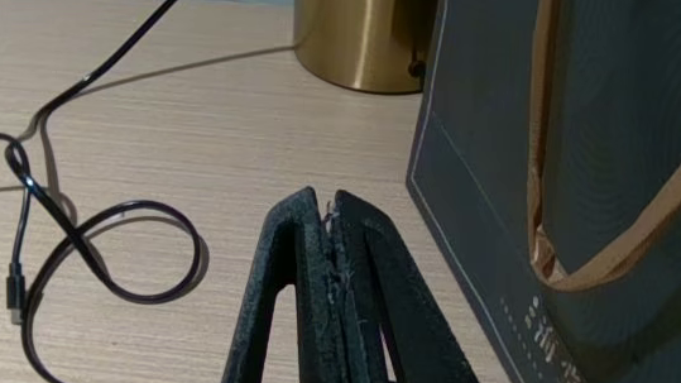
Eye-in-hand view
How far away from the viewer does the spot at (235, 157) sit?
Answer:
49.6 centimetres
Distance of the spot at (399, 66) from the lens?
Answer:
54.8 centimetres
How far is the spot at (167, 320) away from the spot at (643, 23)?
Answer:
24.6 centimetres
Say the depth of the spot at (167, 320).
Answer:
39.0 centimetres
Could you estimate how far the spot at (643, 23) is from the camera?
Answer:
26.3 centimetres
